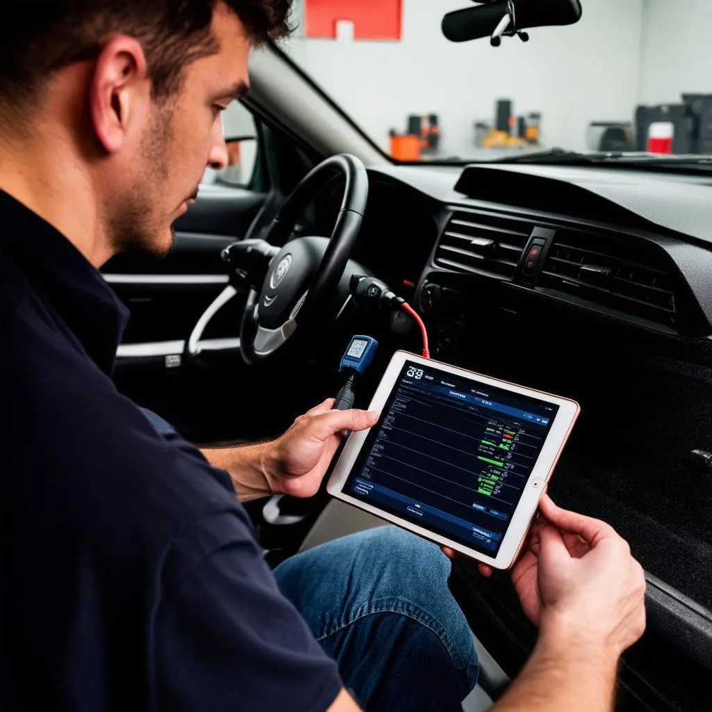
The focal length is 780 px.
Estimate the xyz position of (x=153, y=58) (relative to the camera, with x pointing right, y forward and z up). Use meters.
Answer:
(-0.17, 0.64, 0.25)

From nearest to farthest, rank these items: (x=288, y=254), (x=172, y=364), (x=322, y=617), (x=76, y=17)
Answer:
(x=76, y=17), (x=322, y=617), (x=288, y=254), (x=172, y=364)

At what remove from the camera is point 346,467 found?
110cm

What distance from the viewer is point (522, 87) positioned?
7.55m

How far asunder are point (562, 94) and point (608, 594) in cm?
764

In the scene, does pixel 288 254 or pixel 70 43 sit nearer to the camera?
pixel 70 43

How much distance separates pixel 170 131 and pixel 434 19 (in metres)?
6.70

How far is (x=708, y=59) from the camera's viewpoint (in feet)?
22.6

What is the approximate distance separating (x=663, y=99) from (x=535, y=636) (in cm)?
719

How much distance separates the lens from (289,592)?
1.08m

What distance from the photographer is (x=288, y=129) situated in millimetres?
1997

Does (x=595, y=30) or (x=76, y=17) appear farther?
(x=595, y=30)

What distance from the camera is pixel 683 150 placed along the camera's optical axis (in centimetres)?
240

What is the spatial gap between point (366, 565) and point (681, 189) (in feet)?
2.81

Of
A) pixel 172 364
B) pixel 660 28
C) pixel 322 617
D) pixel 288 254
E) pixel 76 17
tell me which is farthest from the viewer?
pixel 660 28

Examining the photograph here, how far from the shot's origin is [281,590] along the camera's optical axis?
1102mm

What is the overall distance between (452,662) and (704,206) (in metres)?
0.79

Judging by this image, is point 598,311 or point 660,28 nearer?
point 598,311

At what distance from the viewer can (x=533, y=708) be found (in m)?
0.68

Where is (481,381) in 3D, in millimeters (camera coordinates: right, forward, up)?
(173, 1072, -35)

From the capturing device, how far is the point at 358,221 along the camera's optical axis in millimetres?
1339

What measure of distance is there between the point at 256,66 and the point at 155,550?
155 centimetres

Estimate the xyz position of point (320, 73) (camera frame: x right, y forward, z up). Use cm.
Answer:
(-30, 658, 239)
